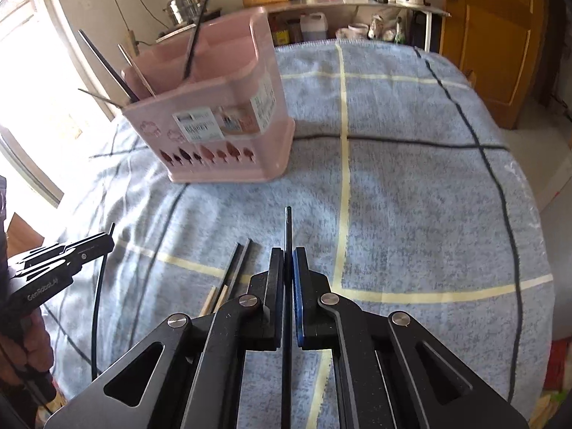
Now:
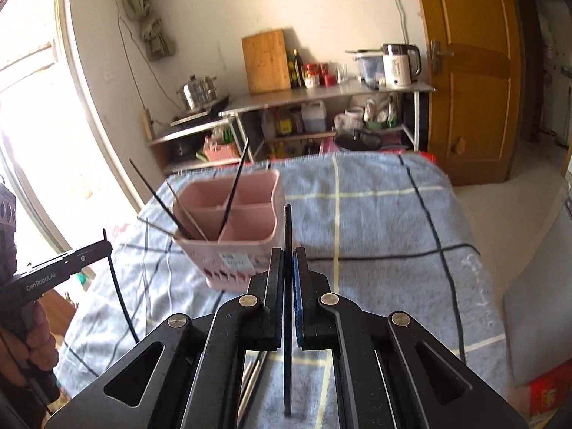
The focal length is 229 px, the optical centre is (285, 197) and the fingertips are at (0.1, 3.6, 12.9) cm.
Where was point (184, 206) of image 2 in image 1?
[139, 69]
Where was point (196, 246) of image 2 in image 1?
[143, 110]
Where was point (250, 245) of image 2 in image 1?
[214, 85]
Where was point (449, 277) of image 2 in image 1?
[495, 181]
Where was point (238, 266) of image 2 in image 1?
[201, 134]
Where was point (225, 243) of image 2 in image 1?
[181, 90]
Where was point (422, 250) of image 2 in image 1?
[457, 142]
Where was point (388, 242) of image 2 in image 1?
[413, 125]
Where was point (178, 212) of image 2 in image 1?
[130, 79]
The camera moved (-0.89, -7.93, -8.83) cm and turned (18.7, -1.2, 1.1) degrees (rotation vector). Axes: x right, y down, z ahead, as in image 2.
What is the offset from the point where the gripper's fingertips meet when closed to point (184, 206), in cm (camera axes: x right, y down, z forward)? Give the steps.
Same point in image 1: (139, 69)
Lens distortion: too large to triangulate
Depth by eye ~ 30.7 cm
Right of the camera ~ -14.5 cm
Down from the camera ~ 1.3 cm
From the fingertips = (right, down, depth) - fingertips = (-14.5, 1.3, 30.7) - (0.1, 3.6, 12.9) = (-14.6, -2.3, 17.8) cm
Would the fingertips close on that exact spot? no
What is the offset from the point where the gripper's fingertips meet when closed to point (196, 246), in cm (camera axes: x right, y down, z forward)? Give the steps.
Same point in image 1: (143, 110)
Lens distortion: too large to triangulate
Depth by eye ~ 26.8 cm
Right of the camera ~ -11.1 cm
Down from the camera ~ 6.1 cm
From the fingertips = (right, down, depth) - fingertips = (-11.1, 6.1, 26.8) - (0.1, 3.6, 12.9) = (-11.2, 2.5, 13.9) cm
Would the fingertips close on that exact spot? no
